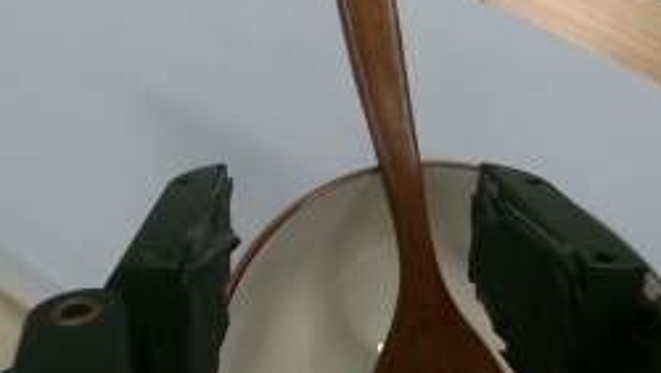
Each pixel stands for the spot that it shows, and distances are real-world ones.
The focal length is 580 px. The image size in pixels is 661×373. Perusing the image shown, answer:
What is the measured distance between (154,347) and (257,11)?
22.3cm

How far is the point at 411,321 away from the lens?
13.2cm

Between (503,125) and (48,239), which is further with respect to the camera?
(503,125)

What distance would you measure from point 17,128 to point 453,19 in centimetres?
20.3

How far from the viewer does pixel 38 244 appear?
0.200m

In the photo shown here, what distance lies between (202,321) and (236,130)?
0.165m

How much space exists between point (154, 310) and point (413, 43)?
22.7 cm

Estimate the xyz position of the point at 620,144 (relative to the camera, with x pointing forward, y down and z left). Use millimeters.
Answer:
(262, -19, -129)

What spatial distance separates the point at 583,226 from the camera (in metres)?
0.083

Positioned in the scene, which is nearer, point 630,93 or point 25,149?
point 25,149

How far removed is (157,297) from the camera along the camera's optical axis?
0.071 metres

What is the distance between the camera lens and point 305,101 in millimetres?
249

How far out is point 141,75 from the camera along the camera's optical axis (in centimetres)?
24.2

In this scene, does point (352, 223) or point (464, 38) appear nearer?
point (352, 223)

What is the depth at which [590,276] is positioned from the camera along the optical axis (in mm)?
73

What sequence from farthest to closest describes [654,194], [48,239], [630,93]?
[630,93] → [654,194] → [48,239]

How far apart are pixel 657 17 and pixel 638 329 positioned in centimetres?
32.8

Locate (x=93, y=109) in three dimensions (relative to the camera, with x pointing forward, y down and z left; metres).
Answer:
(0.230, -0.031, 0.097)

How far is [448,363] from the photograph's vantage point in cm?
13.0

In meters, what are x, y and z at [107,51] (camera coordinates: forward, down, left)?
(0.245, -0.059, 0.098)

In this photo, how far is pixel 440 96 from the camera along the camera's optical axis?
26.1 centimetres

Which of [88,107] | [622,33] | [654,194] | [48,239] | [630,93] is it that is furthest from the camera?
[622,33]
